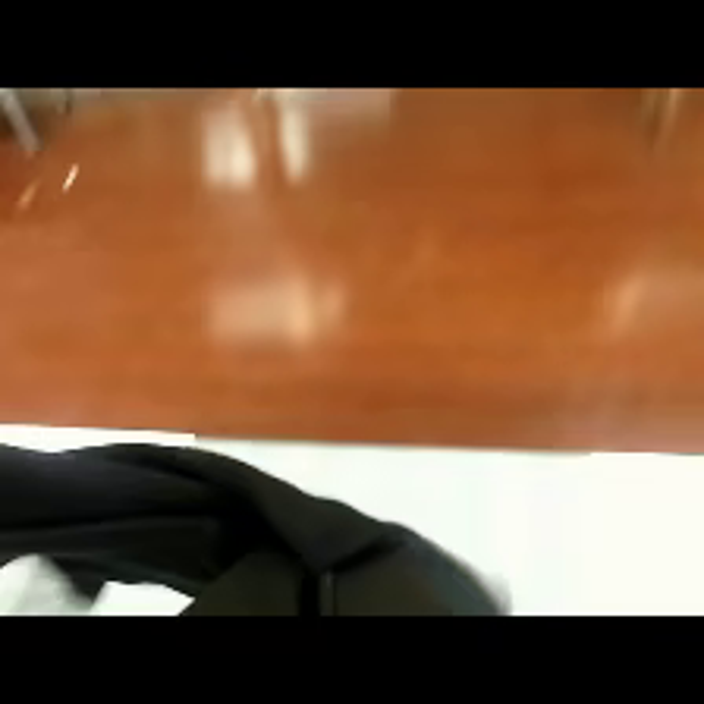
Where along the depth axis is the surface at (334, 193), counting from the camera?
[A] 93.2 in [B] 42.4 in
A
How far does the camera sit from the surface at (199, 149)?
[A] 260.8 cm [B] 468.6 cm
A
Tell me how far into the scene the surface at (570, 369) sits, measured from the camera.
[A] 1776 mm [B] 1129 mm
A
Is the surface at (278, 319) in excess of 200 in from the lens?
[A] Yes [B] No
B
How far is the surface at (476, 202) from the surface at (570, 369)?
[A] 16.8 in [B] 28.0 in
B
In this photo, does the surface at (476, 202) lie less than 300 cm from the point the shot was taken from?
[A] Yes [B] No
A
